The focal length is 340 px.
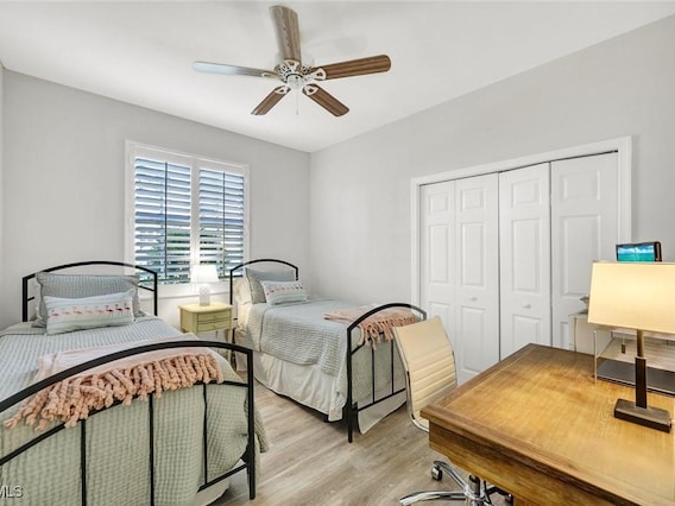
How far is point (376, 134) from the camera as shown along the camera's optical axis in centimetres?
395

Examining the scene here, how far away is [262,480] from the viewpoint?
1912mm

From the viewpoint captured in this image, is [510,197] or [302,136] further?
[302,136]

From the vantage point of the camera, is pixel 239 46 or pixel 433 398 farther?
pixel 239 46

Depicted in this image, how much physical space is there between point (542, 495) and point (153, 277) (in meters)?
3.39

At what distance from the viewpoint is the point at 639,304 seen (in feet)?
3.68

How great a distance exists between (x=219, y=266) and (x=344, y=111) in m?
2.27

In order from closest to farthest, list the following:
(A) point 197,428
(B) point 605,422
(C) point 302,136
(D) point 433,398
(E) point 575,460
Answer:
(E) point 575,460
(B) point 605,422
(A) point 197,428
(D) point 433,398
(C) point 302,136

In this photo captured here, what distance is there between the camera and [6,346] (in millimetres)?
1954

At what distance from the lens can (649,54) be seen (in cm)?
227

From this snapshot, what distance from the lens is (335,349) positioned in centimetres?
251

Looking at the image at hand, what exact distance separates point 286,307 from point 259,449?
172cm

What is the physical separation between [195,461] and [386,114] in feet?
11.0

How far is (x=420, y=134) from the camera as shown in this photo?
11.5 feet

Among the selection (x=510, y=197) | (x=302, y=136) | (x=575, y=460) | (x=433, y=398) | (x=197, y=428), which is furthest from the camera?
(x=302, y=136)

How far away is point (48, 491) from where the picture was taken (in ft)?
3.76

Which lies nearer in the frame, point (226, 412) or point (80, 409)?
point (80, 409)

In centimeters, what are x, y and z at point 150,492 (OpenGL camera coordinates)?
(-79, -101, -137)

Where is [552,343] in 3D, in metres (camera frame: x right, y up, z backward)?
(1.67, -0.71, -2.71)

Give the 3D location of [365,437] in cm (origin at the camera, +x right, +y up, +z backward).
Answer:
(19, -132, -241)

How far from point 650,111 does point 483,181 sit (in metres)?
1.13

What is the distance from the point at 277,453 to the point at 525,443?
5.46ft

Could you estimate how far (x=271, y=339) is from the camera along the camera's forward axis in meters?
3.10
